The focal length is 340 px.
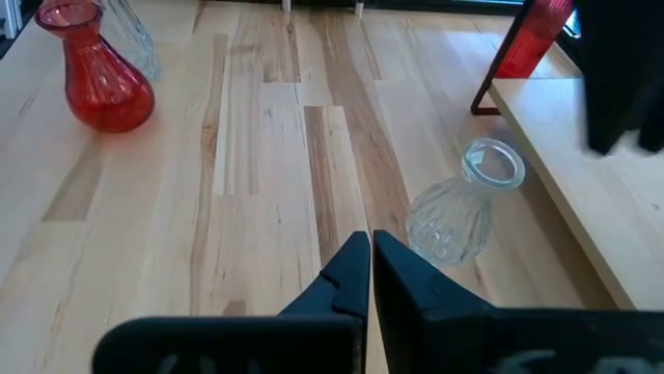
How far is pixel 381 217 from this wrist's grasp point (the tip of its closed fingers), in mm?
193

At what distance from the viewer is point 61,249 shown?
24.8 centimetres

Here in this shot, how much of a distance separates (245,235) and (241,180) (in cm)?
5.6

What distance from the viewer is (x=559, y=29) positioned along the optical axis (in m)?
0.392

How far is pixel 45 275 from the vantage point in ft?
0.774

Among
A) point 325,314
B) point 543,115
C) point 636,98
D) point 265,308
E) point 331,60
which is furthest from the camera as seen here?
point 331,60

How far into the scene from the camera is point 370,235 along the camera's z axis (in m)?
0.288

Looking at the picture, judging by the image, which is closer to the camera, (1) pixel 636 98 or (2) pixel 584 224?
(1) pixel 636 98

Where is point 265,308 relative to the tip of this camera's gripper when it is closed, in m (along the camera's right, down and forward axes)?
(-0.064, 0.069, 0.134)

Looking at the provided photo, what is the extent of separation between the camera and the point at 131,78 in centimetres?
30.0

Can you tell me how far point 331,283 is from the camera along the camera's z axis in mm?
70

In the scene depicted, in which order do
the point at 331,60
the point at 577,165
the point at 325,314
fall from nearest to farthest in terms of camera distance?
the point at 325,314 → the point at 577,165 → the point at 331,60

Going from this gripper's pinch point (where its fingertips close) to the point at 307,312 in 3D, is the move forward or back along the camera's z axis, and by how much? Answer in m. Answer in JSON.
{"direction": "back", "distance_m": 0.051}

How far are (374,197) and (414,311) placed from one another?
0.252 m

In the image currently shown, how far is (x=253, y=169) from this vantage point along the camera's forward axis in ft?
1.027

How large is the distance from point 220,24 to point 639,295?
20.25 inches

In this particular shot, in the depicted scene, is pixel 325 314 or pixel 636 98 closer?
pixel 325 314

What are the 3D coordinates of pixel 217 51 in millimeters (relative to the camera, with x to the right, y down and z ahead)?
(-148, -166, 409)

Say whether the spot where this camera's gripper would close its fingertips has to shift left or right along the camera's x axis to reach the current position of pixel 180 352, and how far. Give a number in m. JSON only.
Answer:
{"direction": "left", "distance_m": 0.028}

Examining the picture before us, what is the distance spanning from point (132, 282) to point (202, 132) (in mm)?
153

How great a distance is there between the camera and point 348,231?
288 mm

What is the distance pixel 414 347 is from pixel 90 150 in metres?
0.345

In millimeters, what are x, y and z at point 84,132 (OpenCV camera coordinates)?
(-239, -51, 313)

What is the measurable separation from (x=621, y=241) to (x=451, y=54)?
12.41 inches

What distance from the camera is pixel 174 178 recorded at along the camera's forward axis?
0.973 feet

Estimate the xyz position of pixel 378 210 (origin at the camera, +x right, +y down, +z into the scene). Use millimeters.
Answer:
(35, 21, 304)
